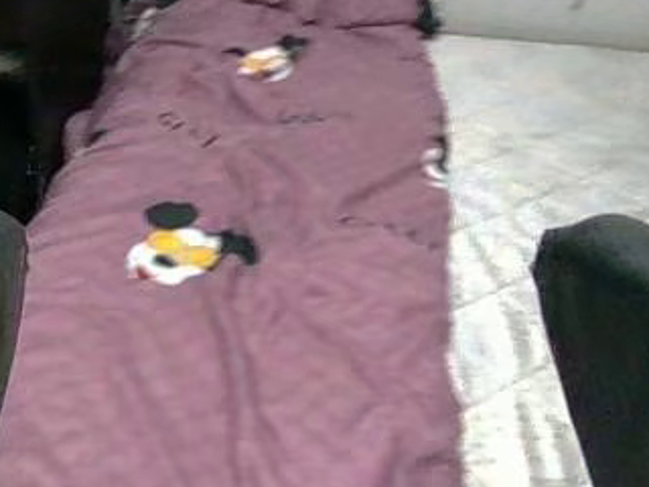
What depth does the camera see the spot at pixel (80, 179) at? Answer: Approx. 35 inches.
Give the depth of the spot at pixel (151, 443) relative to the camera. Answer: Approx. 23 inches.
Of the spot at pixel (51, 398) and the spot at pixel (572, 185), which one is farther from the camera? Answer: The spot at pixel (572, 185).
